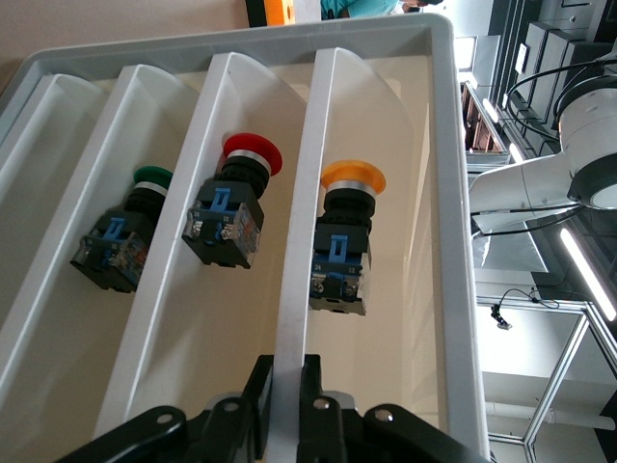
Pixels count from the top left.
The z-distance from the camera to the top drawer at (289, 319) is fifteen centimetres.
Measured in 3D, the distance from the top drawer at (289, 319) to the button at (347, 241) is five centimetres.
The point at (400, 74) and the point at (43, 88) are twenty-four centimetres apart.
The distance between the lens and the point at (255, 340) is twenty-six centimetres.
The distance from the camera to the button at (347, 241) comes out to eighteen centimetres.
